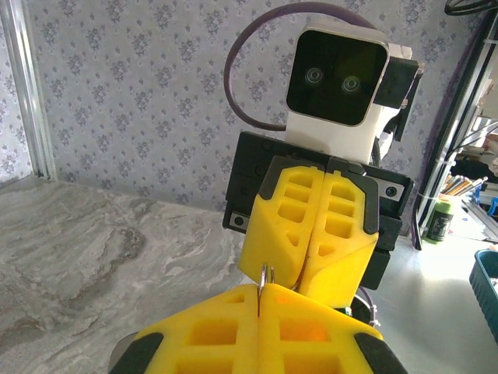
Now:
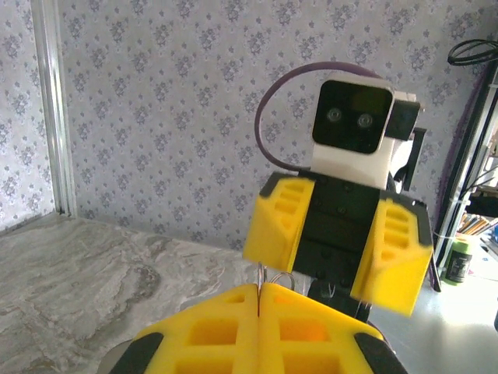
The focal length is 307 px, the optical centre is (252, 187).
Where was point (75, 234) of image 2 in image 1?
[55, 197]
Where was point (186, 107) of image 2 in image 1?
[167, 62]
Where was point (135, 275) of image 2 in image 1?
[120, 237]
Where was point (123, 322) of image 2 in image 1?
[108, 283]
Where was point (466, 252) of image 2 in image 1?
[448, 212]
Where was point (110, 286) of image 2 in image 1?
[94, 248]
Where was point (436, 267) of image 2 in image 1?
[419, 227]
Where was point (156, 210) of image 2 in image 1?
[140, 173]
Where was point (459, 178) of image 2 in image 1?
[446, 139]
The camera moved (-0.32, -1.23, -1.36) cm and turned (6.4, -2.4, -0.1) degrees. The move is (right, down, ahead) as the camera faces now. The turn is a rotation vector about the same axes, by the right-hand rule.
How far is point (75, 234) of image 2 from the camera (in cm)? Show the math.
Match in image 1: (55, 197)
Lens distortion: small
Without the rotation = (55, 197) rotated by (-6.4, 2.4, 0.1) degrees = (71, 231)
Shift in x = 71 - 75 = -4 px, too small to triangulate
Estimated depth ≈ 75.1 cm
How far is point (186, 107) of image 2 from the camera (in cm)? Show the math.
Match in image 1: (167, 62)
Lens distortion: small
Without the rotation = (167, 62) rotated by (-6.4, 2.4, 0.1) degrees = (184, 101)
Shift in y = 101 - 107 = -6 px, too small to triangulate
Estimated depth ≈ 76.5 cm
